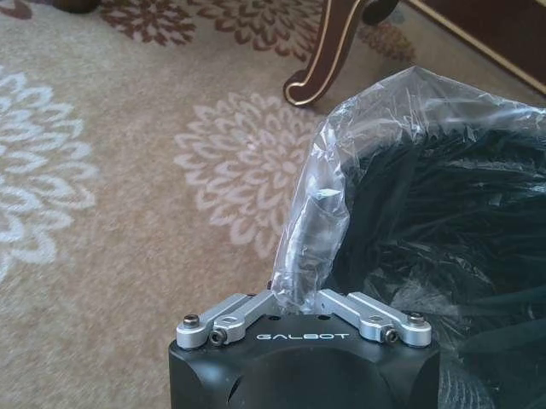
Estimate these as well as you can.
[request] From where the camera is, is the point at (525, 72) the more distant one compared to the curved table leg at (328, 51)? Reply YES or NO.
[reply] NO
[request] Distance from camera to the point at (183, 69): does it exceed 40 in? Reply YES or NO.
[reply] NO
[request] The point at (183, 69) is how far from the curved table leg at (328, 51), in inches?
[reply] Somewhere around 12.3 in.
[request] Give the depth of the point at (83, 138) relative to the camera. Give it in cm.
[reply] 55.0 cm from the camera.
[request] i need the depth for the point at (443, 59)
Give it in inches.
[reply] The point at (443, 59) sits about 52.0 in away.
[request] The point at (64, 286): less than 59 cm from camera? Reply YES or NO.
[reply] YES
